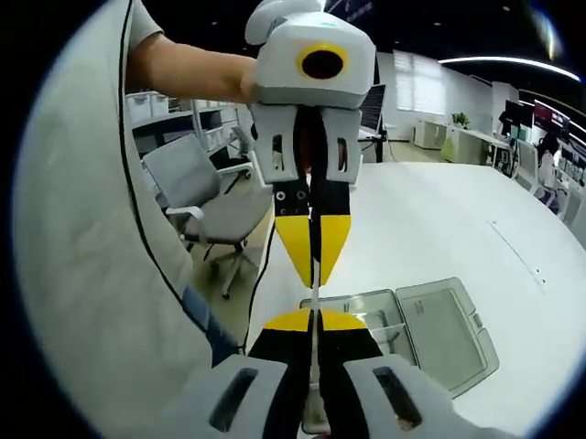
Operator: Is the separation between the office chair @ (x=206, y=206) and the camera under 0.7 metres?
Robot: No
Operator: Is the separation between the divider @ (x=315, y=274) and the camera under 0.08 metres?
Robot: No
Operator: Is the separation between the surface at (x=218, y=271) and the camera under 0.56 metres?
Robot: No
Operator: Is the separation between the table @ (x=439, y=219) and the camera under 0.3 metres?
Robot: No
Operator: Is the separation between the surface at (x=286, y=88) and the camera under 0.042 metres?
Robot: No
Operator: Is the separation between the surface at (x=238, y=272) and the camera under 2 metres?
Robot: Yes
